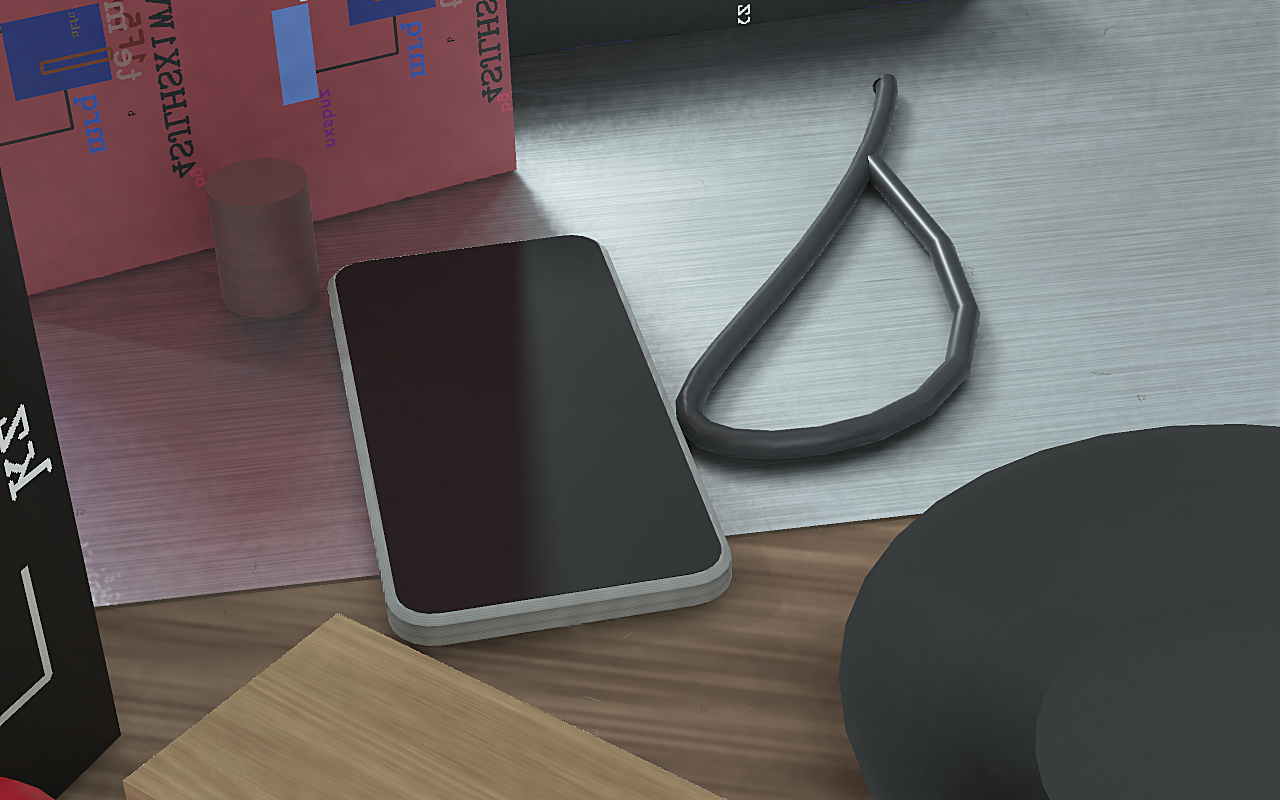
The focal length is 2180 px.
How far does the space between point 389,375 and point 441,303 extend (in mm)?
33

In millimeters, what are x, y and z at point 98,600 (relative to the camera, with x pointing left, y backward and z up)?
(111, -448, -41)

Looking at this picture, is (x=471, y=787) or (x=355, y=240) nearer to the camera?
(x=471, y=787)

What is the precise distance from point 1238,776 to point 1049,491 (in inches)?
2.91

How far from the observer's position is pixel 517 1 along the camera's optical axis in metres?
0.652

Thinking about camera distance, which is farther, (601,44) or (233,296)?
(601,44)

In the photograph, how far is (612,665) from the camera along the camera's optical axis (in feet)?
1.406

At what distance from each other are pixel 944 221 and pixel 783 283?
0.060 meters

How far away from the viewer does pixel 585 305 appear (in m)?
0.524

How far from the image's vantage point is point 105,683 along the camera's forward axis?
1.326 feet

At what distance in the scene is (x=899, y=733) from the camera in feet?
1.260

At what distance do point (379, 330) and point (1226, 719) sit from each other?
21.8 centimetres

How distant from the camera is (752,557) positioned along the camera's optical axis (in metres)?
0.456

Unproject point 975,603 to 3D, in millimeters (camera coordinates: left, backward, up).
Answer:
(-65, -421, -39)

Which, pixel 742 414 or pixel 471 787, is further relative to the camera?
pixel 742 414

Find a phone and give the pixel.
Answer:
[517, 444]

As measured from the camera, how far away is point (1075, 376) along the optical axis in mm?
508

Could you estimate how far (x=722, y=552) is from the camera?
0.443 metres
